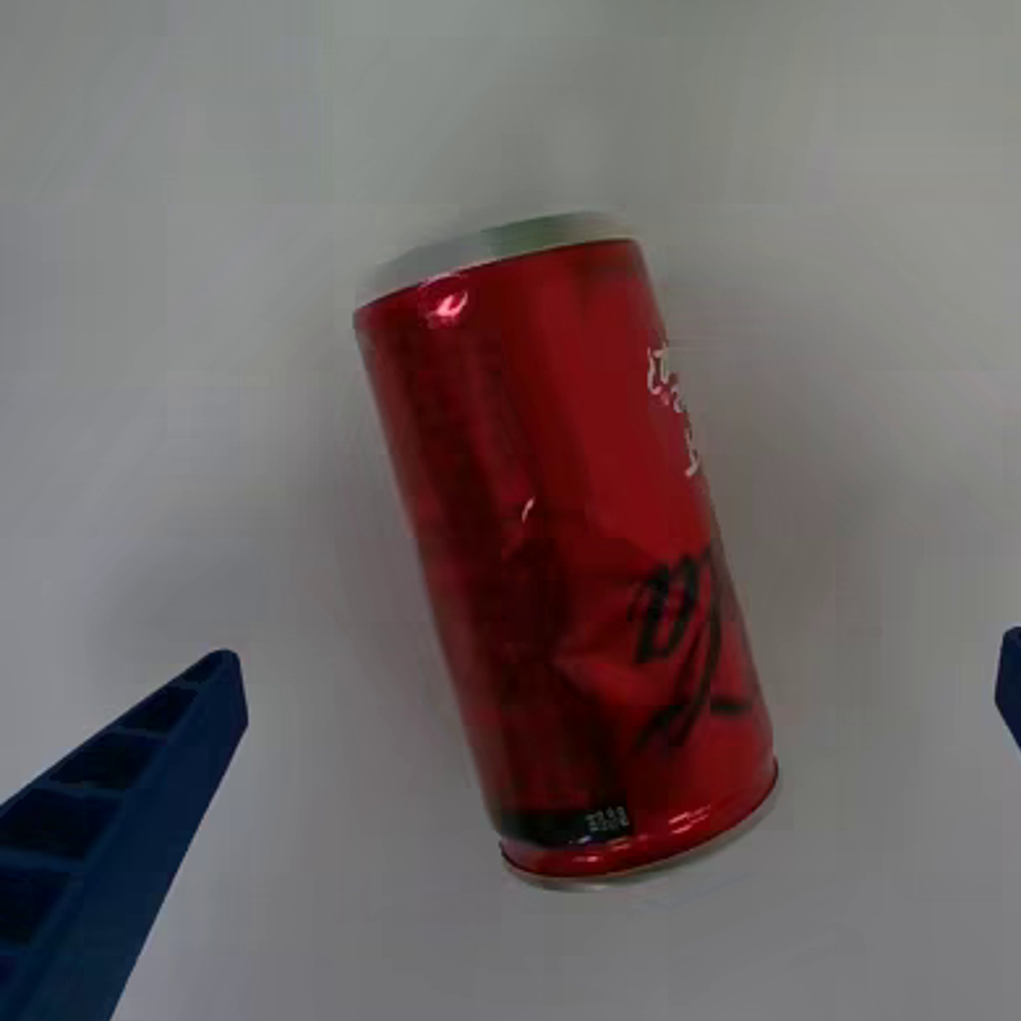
Operator: Measure the width of the red can from the image.
A. 21.0 centimeters
B. 13.0 centimeters
C. 8.1 centimeters
D. 5.0 centimeters
Robot: D
Operator: wondering how long the red can is
A. 2.4 centimeters
B. 6.3 centimeters
C. 10.2 centimeters
D. 3.9 centimeters
Robot: C
